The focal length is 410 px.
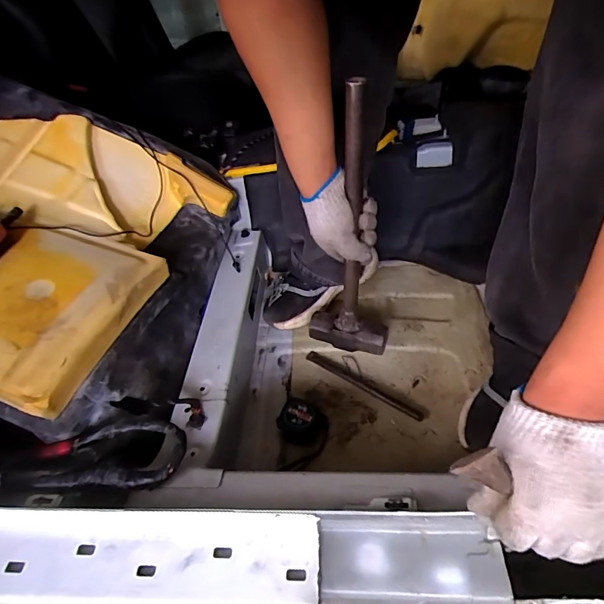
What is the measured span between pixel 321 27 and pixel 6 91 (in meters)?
0.594

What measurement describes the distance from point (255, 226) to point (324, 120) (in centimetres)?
45.2

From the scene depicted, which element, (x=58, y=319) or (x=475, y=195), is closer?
(x=58, y=319)

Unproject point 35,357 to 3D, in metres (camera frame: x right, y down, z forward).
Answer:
(-0.329, 0.068, 0.501)

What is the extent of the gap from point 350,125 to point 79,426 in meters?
0.506

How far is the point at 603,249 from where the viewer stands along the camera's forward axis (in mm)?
294

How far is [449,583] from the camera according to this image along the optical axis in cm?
39.0

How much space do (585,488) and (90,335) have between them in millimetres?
549

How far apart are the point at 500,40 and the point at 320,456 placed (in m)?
0.899

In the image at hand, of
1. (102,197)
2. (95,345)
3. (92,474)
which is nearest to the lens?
(92,474)

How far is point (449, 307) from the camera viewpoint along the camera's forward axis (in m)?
0.767

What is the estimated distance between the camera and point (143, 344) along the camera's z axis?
0.623 metres

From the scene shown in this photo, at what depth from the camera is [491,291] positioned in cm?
57.0

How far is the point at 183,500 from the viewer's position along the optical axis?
0.452 m

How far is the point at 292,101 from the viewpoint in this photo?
1.501 feet

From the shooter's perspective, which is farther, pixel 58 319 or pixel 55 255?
pixel 55 255

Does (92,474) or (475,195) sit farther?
(475,195)

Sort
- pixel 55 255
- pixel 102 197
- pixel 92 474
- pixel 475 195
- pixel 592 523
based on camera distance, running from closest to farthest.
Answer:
pixel 592 523
pixel 92 474
pixel 55 255
pixel 102 197
pixel 475 195

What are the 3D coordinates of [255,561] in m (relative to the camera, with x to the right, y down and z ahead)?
(-0.048, 0.263, 0.412)

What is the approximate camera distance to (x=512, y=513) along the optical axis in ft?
1.029

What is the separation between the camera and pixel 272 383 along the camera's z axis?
710 mm

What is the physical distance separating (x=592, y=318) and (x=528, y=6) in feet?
2.648

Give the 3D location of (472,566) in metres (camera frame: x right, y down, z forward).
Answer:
(0.167, 0.259, 0.397)
